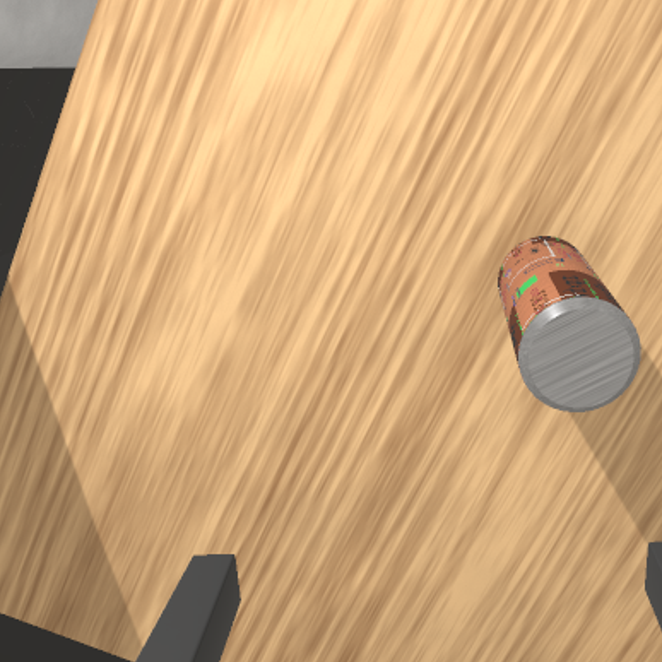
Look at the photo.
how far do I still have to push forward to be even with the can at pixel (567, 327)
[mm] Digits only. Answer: 188
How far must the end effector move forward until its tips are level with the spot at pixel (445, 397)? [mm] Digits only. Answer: 322
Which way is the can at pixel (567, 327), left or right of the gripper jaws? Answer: right
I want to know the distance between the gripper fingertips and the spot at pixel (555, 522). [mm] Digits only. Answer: 385
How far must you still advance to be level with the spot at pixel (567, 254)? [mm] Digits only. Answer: 275
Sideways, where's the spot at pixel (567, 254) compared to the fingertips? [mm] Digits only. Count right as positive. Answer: 69
